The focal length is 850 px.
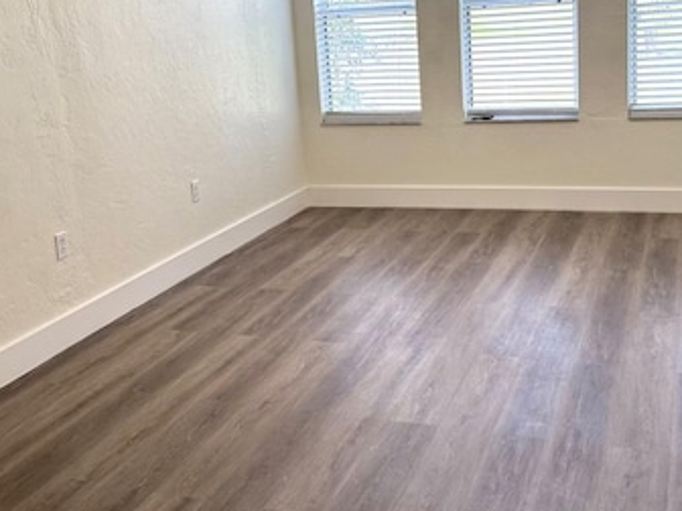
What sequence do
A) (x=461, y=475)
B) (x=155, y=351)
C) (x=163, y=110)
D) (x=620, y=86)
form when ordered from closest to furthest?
(x=461, y=475)
(x=155, y=351)
(x=163, y=110)
(x=620, y=86)

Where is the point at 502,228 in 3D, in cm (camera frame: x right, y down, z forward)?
(97, -17, 512)

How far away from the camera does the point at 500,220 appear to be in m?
5.31

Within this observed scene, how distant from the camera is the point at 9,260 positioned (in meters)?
3.35

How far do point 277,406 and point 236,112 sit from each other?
2401 mm

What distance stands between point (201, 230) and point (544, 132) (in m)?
2.27

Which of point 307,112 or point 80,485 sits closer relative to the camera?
point 80,485

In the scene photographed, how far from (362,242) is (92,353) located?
190 centimetres

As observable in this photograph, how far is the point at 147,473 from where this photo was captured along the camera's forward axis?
2.69 m

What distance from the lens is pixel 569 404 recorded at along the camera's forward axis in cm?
291

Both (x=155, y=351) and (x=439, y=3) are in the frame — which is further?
(x=439, y=3)

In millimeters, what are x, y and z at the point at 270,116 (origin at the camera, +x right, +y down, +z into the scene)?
(-453, -903, 5430)

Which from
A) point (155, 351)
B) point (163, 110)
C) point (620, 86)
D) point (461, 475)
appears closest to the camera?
point (461, 475)

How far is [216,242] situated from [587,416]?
2.55 m

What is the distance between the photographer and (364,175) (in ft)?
19.3

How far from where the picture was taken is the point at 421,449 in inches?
106

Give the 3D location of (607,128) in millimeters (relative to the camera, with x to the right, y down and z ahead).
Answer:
(1660, -791, 5208)

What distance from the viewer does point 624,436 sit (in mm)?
2687

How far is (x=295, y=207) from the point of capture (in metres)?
5.82

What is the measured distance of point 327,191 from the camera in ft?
19.6

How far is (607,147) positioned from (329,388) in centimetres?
293

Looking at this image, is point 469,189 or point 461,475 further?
point 469,189

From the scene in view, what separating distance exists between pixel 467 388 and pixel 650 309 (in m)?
1.10
